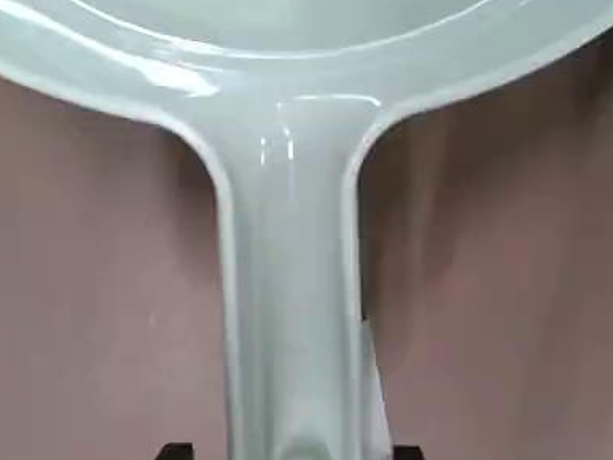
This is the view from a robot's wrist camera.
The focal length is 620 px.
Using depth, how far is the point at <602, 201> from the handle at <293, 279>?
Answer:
Approx. 0.120m.
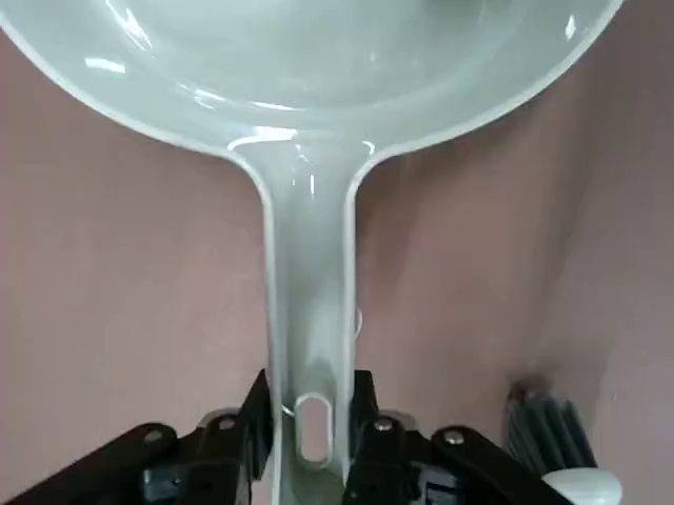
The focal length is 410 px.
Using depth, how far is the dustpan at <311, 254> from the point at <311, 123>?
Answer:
Approx. 0.056m.
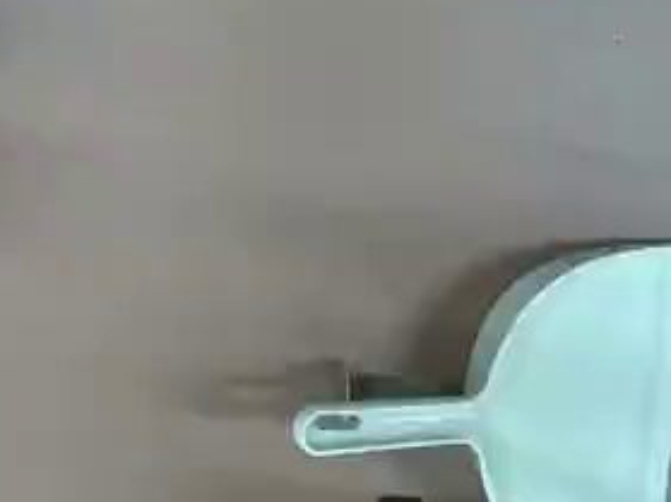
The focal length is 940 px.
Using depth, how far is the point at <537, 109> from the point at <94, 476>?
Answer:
Approx. 0.401m.
